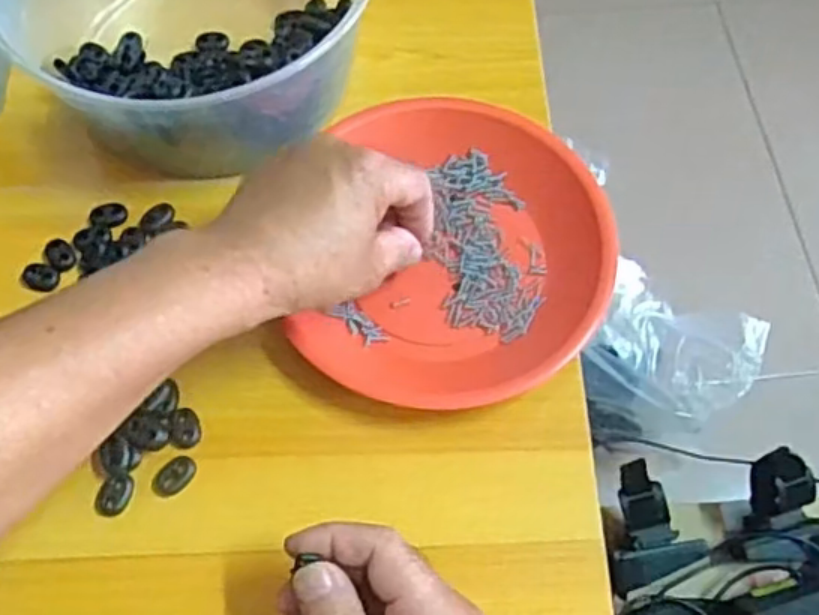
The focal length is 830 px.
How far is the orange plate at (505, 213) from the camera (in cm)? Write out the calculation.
Endpoints: (287, 317), (605, 315)
Actual size ≈ 18.3 cm
Size in pixels = √((605 - 287)² + (317 - 315)²) = 318 px
Depth = focal length · actual size / size in pixels = 830 · 18.3 / 318 = 47.8 cm
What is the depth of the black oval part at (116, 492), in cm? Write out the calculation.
Endpoints: (114, 475), (114, 517)
Actual size ≈ 2.1 cm
Size in pixels = 517 - 475 = 42 px
Depth = focal length · actual size / size in pixels = 830 · 2.1 / 42 = 41.5 cm
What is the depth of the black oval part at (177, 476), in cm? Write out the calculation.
Endpoints: (156, 494), (193, 459)
Actual size ≈ 2.6 cm
Size in pixels = √((193 - 156)² + (494 - 459)²) = 51 px
Depth = focal length · actual size / size in pixels = 830 · 2.6 / 51 = 42.3 cm
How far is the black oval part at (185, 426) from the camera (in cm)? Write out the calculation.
Endpoints: (185, 407), (185, 450)
Actual size ≈ 2.2 cm
Size in pixels = 450 - 407 = 43 px
Depth = focal length · actual size / size in pixels = 830 · 2.2 / 43 = 42.5 cm
